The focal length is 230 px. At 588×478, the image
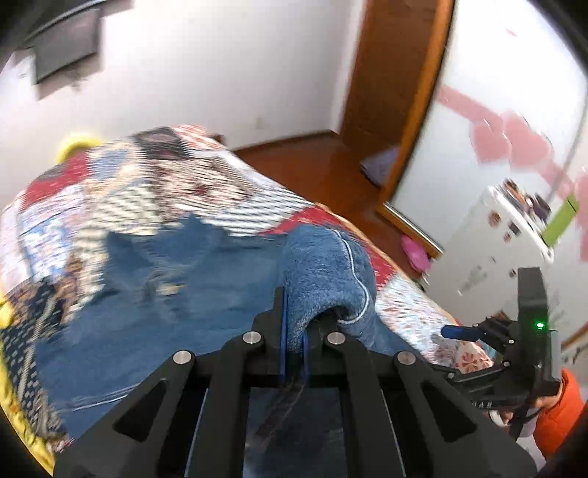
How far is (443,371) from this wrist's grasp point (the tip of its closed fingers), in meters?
0.18

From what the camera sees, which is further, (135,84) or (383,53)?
(383,53)

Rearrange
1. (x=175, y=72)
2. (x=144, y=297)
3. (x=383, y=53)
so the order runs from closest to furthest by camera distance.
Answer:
(x=144, y=297)
(x=175, y=72)
(x=383, y=53)

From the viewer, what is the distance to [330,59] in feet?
4.84

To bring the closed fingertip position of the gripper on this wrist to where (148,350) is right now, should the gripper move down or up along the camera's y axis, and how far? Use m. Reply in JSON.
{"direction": "down", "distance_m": 0.095}

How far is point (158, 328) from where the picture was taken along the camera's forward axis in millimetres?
216

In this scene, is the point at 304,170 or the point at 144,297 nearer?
the point at 144,297

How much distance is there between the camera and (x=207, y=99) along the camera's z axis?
1148 mm

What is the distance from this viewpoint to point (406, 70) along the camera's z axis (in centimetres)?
119.4

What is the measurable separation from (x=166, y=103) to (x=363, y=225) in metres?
1.36

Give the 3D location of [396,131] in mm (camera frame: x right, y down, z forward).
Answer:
(813, -845, 1536)

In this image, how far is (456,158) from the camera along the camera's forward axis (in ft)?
2.65

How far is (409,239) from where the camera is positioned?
1.16 meters

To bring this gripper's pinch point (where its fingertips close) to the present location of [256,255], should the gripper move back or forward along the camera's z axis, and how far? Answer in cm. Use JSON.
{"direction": "forward", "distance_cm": 19.1}

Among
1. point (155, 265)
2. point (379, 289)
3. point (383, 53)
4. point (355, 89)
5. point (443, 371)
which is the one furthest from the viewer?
point (355, 89)

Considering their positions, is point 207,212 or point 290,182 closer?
point 207,212

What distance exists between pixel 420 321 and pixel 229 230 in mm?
348

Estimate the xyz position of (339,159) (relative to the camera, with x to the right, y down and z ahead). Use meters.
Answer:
(0.379, -0.659, 1.814)

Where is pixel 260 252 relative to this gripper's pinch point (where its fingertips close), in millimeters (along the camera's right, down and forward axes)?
(-50, -13, 198)

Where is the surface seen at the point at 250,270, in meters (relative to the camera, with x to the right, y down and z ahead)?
(-0.060, 0.045, 0.300)

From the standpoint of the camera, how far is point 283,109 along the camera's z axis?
1.60m

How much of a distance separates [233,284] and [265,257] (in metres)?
0.06

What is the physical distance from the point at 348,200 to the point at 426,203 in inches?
19.84

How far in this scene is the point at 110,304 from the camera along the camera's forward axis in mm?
206

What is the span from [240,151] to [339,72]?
1185 mm

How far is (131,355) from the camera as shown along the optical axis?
0.18 metres

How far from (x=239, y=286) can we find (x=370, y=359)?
23.9cm
